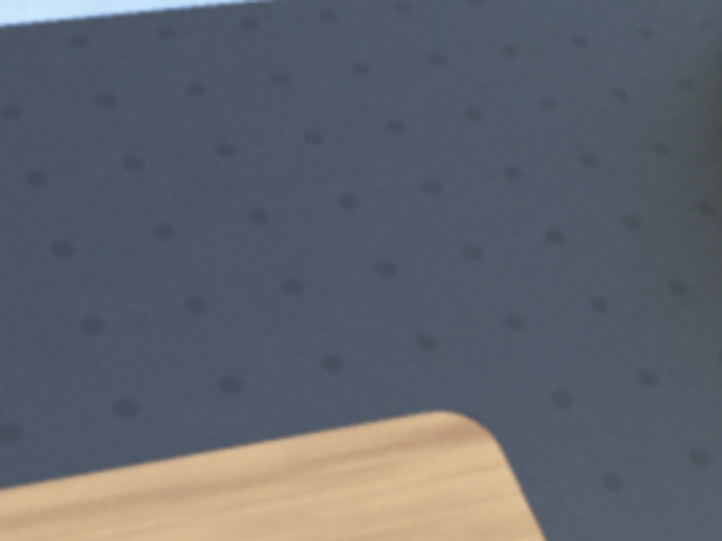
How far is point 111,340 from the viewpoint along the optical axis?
29.0 cm

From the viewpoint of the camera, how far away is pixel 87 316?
0.293 m

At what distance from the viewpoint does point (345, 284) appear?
313mm

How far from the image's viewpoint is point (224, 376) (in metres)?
0.288

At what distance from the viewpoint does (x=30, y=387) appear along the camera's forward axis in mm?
277

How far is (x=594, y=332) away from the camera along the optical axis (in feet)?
1.039

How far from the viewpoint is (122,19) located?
367 mm

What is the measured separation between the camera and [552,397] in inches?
11.81
